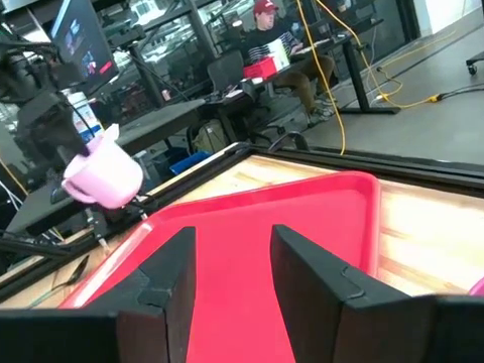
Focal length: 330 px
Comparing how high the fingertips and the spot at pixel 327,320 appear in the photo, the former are higher.
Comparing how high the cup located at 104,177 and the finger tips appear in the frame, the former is higher.
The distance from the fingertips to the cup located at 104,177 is 37.6 cm.
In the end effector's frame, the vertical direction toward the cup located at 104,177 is down.
